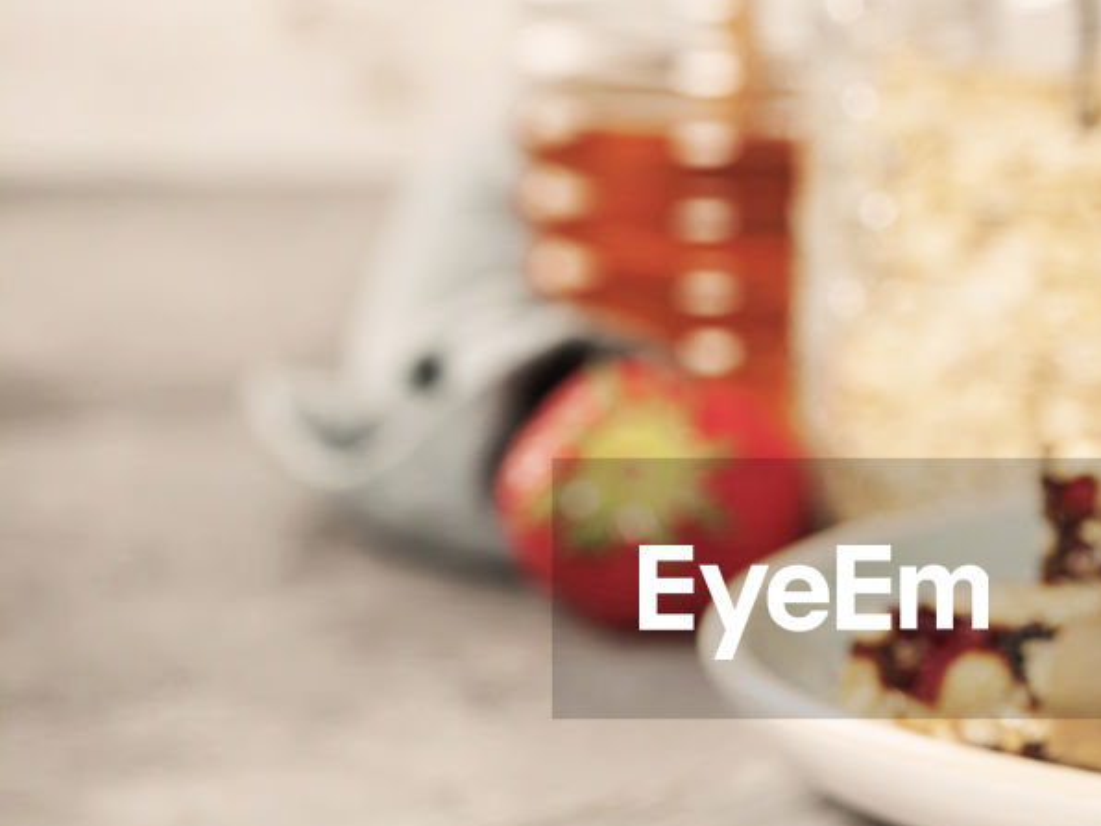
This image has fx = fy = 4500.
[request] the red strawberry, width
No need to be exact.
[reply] 44 mm.
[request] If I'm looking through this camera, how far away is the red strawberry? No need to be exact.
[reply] 758 mm.
